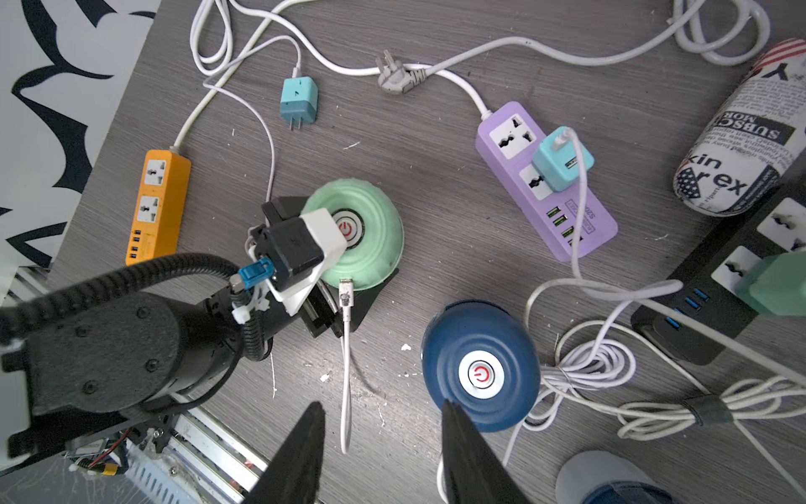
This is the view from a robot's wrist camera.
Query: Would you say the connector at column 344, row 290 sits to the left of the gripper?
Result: Yes.
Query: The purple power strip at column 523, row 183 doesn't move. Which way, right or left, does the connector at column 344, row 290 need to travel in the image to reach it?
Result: Right.
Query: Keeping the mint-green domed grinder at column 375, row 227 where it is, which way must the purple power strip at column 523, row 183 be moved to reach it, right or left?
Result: Left.
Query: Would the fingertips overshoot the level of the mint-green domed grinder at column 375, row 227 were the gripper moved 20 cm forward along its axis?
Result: Yes.
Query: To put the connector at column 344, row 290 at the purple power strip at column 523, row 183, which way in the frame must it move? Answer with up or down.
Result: Up.
